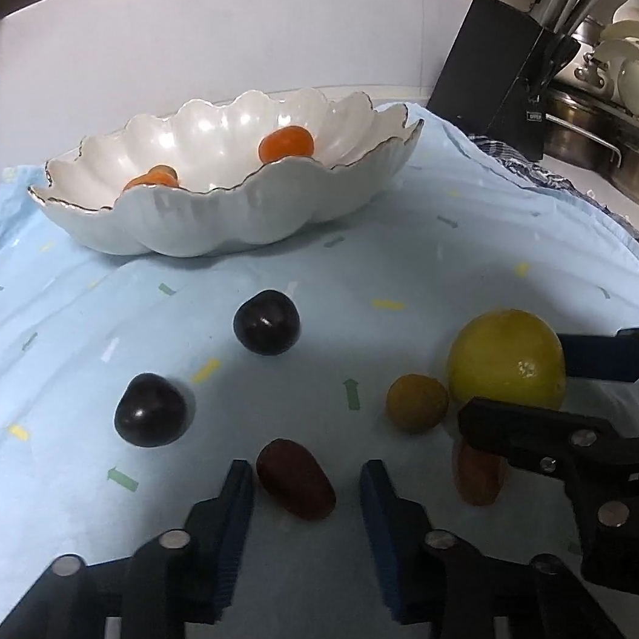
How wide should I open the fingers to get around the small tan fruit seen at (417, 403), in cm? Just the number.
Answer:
2.4
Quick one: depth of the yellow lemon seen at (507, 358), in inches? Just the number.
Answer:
4.4
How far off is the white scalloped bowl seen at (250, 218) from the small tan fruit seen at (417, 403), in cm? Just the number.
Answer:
11.7
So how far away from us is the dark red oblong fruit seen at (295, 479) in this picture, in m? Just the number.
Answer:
0.117
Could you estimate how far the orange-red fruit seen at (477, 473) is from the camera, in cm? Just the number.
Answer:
11.7
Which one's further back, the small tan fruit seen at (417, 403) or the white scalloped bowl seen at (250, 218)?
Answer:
white scalloped bowl
